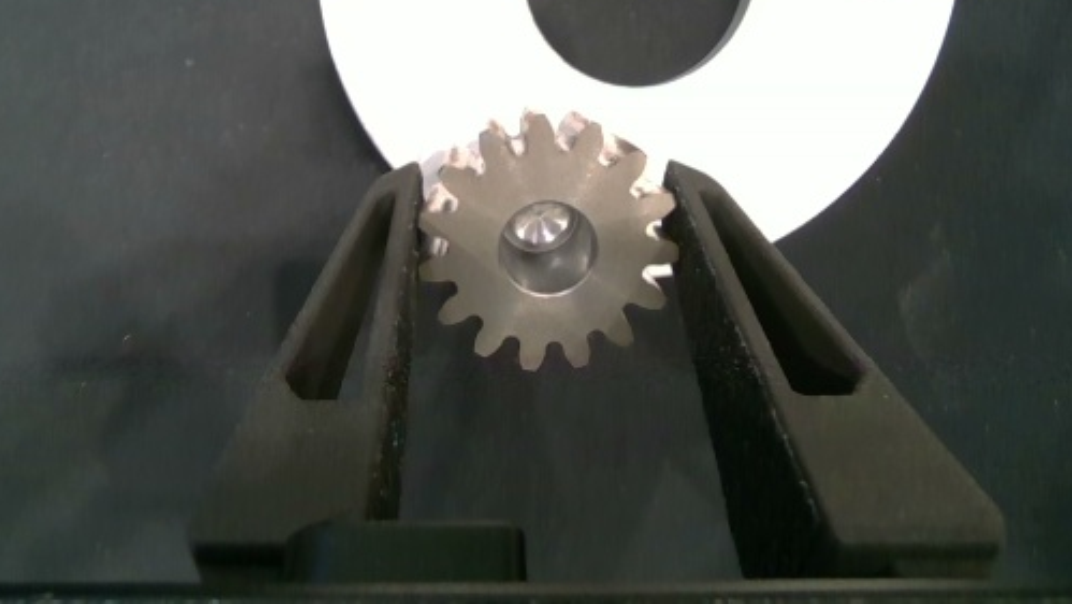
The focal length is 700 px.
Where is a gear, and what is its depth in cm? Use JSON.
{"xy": [540, 216], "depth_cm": 11.9}
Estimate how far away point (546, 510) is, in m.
0.183
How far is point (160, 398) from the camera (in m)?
0.179
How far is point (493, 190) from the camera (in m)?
0.109
